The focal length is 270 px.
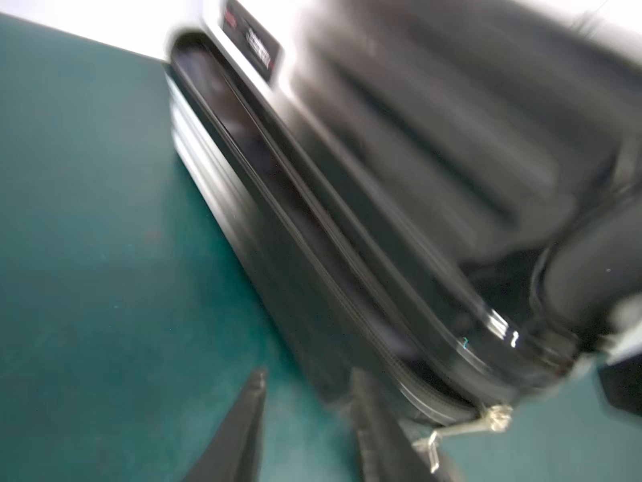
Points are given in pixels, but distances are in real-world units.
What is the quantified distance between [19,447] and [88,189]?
0.634 ft

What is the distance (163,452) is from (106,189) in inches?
8.87

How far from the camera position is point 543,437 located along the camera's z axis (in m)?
0.347

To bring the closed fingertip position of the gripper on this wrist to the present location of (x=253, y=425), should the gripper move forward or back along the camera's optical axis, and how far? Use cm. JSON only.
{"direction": "back", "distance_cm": 2.5}

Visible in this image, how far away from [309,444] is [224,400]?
7.9cm

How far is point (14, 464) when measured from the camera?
15.3 cm

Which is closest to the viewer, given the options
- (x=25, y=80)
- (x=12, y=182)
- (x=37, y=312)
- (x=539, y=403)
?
(x=37, y=312)

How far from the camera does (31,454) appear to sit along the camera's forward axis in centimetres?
15.7

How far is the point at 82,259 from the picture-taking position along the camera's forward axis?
0.723 ft

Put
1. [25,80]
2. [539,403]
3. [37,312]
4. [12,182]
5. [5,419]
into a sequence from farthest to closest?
[539,403], [25,80], [12,182], [37,312], [5,419]

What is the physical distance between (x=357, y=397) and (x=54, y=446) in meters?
0.204

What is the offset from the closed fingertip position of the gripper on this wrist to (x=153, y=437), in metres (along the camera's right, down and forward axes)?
(-0.114, 0.079, 0.090)

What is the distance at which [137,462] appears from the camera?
0.176 meters

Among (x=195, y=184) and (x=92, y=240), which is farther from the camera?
(x=195, y=184)

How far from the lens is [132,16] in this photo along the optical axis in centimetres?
35.8

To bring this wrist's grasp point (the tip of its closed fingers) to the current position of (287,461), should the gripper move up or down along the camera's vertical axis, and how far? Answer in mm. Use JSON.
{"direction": "down", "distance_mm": 114}

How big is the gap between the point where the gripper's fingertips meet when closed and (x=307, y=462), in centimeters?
17.2

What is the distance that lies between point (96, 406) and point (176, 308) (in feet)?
0.257

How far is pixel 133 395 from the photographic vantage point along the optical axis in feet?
0.629

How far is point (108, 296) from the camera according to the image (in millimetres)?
216

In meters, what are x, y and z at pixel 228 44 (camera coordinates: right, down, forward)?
(-0.075, -0.149, 0.214)

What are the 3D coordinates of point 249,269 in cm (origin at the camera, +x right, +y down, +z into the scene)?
(-6.8, 2.5, 25.2)

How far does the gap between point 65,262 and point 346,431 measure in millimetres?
275

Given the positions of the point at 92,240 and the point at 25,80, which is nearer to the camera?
the point at 92,240

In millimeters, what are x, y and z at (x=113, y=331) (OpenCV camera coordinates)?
(-163, 66, 205)

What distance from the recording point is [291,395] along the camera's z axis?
24.1 cm

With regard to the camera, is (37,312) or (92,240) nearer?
(37,312)
